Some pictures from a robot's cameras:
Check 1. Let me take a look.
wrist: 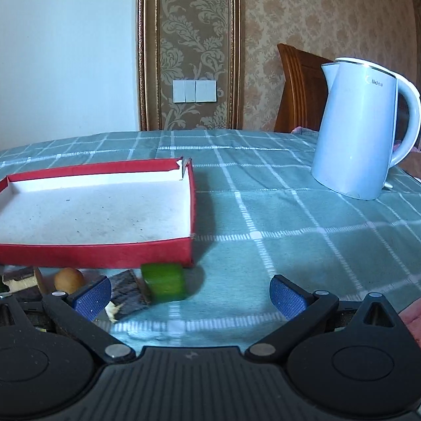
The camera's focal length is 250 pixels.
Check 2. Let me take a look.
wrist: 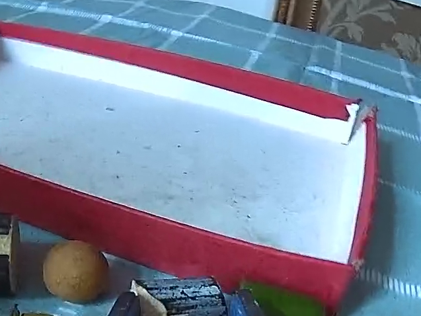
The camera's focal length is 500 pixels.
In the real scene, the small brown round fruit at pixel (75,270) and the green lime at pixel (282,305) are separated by 8.4cm, point to point.
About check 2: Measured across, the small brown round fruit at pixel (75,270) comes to 2.7cm.
